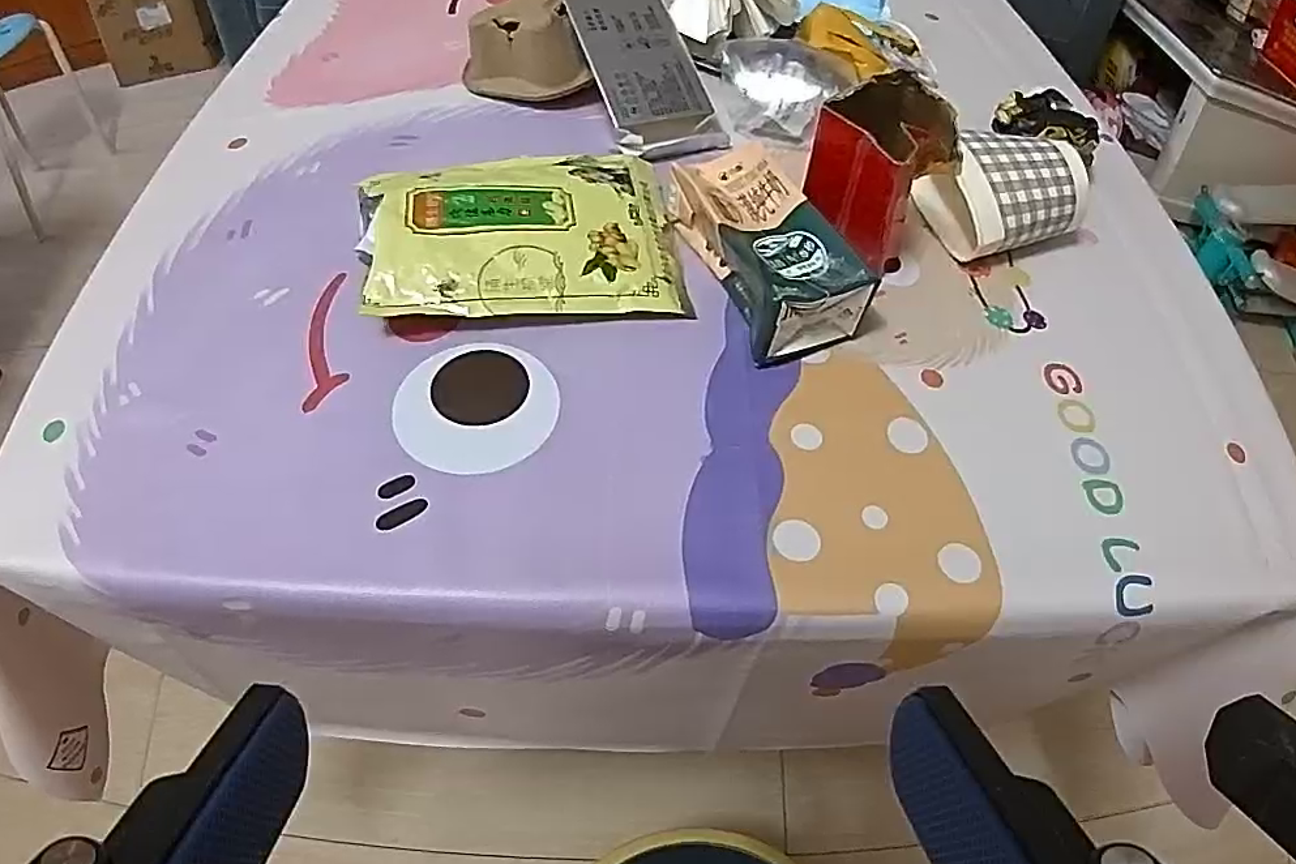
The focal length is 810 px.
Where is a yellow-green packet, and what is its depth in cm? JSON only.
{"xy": [520, 239], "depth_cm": 33.7}
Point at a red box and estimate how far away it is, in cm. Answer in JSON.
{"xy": [859, 180], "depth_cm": 31.5}
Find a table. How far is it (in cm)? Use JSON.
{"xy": [1049, 642], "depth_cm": 27.1}
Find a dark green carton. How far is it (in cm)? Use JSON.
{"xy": [795, 277], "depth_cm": 31.0}
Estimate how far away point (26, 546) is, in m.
0.279
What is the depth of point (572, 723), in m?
0.365
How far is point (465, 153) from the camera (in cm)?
41.5
